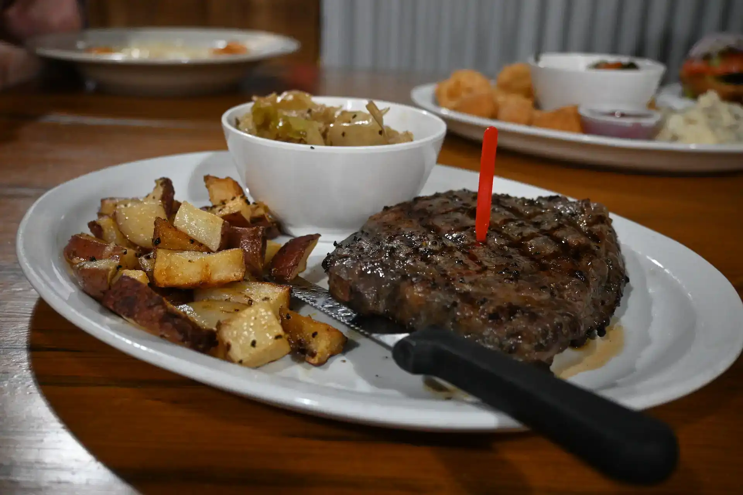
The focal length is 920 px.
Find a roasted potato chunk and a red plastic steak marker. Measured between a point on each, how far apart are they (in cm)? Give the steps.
Roasted potato chunk: at (157, 314), depth ≈ 37.5 cm
Red plastic steak marker: at (485, 183), depth ≈ 43.9 cm
Difference across the image ≈ 15.3 cm
Depth difference = 43.9 - 37.5 = 6.4 cm
Total distance = √(difference across the image² + depth difference²) = √(15.3² + 6.4²) = 16.6 cm
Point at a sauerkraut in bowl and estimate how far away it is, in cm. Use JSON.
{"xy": [317, 122], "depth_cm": 53.7}
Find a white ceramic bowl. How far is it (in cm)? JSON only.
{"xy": [336, 170], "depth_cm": 50.5}
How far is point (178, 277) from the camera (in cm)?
41.1
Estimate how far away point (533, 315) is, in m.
0.38
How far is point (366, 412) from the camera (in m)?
0.34
